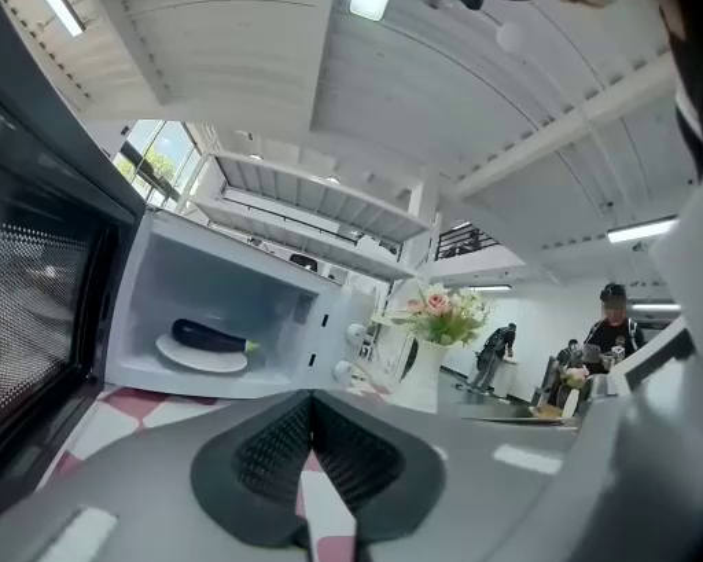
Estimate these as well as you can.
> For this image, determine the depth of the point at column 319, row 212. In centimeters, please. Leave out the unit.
195.0
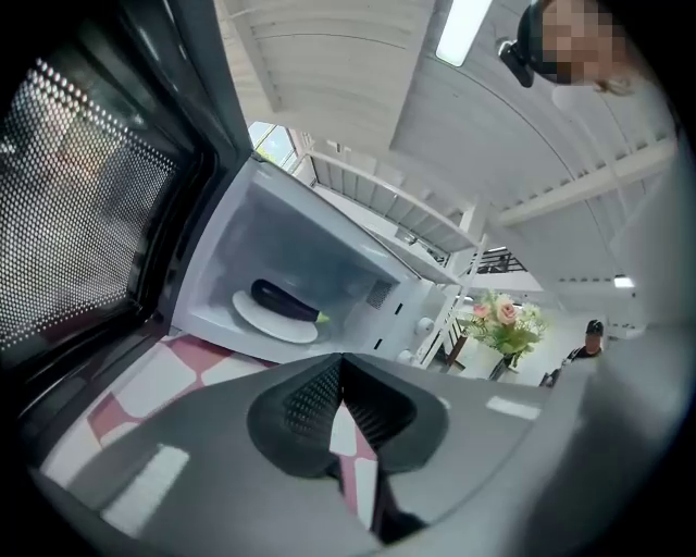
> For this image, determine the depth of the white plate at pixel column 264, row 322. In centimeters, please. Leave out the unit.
21.2
